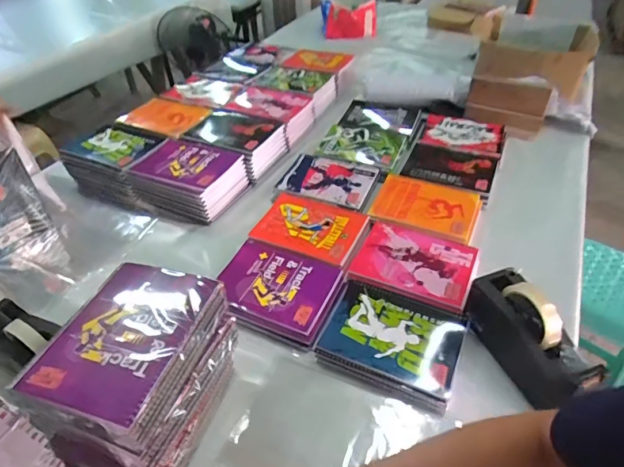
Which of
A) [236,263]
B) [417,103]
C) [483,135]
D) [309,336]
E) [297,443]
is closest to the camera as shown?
[297,443]

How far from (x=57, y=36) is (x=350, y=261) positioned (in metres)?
2.316

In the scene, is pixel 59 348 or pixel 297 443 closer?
pixel 59 348

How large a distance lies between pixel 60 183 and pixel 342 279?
739mm

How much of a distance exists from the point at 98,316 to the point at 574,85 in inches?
47.25

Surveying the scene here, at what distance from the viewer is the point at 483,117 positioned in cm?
107.6

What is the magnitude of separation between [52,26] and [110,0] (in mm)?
385

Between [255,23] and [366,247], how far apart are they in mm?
2059

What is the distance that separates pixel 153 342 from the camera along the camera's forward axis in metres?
0.471

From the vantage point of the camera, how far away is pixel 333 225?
2.618 ft

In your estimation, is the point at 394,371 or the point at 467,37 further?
the point at 467,37

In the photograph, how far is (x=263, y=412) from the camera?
1.890 feet

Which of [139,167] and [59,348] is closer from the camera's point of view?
[59,348]

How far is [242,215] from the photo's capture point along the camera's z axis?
868mm

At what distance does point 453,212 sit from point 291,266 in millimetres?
327

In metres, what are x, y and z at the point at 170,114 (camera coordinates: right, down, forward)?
(-0.329, -0.277, 1.003)

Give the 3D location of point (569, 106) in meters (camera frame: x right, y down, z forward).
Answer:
(0.660, -0.325, 1.103)

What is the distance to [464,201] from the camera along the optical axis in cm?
83.2

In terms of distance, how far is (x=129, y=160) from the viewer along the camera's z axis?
88.5 centimetres

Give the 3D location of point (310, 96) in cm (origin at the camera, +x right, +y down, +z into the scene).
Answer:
(-0.4, -34.5, 108.3)

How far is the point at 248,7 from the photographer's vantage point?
7.736 ft

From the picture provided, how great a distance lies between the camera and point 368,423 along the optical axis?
1.819 ft

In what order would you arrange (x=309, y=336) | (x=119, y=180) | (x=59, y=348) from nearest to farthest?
1. (x=59, y=348)
2. (x=309, y=336)
3. (x=119, y=180)
